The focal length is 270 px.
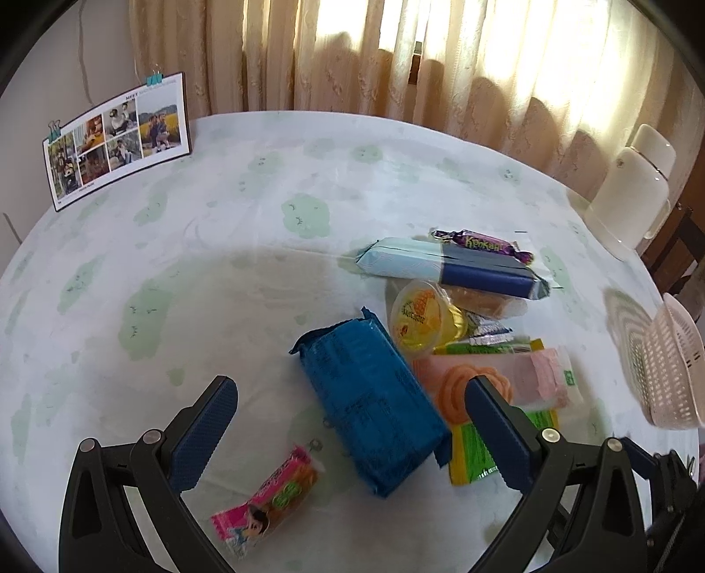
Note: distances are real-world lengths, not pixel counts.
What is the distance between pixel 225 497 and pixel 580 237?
1.631ft

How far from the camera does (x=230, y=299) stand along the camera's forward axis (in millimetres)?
174

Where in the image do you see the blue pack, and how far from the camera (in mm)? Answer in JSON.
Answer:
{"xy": [375, 406], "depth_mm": 119}

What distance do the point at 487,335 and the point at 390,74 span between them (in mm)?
778

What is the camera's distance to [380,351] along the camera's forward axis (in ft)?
0.446

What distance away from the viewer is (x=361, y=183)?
0.279m

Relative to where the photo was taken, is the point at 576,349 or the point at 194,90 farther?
the point at 194,90

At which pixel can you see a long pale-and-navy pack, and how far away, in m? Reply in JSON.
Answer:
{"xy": [454, 267], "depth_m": 0.150}

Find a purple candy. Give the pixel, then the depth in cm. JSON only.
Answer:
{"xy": [480, 245], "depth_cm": 18.9}

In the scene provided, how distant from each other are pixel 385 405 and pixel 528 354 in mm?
95

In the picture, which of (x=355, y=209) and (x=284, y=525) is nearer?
(x=284, y=525)

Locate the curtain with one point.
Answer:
[397,57]

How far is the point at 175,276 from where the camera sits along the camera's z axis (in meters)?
0.181

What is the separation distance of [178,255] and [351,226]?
0.503 feet

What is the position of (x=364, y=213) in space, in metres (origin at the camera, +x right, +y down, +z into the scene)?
(0.013, -0.080, 0.244)

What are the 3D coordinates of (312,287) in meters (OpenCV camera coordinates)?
(-0.027, -0.008, 0.188)

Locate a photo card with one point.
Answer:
[119, 137]

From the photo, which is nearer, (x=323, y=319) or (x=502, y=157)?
(x=323, y=319)

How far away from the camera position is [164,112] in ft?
0.842

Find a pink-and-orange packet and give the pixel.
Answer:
(494, 384)

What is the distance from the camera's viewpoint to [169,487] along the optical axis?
4.3cm

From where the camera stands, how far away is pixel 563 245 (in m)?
0.268

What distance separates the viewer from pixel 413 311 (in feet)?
0.509
